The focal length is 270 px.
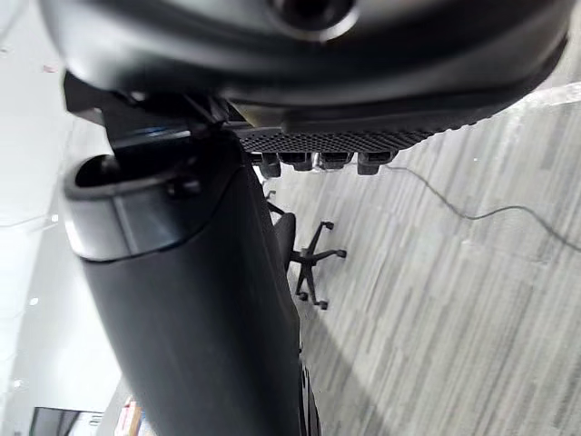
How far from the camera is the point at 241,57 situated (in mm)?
42

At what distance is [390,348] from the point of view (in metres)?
1.06

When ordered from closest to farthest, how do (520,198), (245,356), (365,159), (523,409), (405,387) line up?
(245,356), (365,159), (523,409), (520,198), (405,387)

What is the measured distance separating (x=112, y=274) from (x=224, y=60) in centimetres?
4.5

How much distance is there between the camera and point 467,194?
0.93 metres

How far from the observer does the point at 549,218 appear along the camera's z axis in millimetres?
700

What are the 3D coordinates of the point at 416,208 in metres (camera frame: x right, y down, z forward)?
(0.490, -0.057, 1.133)

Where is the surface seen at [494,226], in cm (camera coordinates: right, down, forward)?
(58.7, 1.2, 82.3)

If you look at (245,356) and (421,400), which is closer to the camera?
(245,356)

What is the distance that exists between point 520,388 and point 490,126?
0.77m

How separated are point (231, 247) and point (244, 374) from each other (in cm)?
2.9

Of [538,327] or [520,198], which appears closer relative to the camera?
[538,327]

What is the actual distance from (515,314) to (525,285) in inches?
3.12

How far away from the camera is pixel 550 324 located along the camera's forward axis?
2.106 feet

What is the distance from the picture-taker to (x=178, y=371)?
60 mm

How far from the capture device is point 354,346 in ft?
4.11

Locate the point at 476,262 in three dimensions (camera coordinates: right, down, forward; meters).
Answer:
(0.547, 0.121, 0.846)

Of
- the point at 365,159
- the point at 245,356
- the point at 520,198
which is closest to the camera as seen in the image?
the point at 245,356

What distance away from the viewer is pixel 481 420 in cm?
71.8

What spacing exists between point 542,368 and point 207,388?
2.856 ft

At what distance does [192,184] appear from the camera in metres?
0.05

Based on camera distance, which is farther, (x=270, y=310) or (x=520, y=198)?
(x=520, y=198)

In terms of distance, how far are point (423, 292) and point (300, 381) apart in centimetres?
103.6
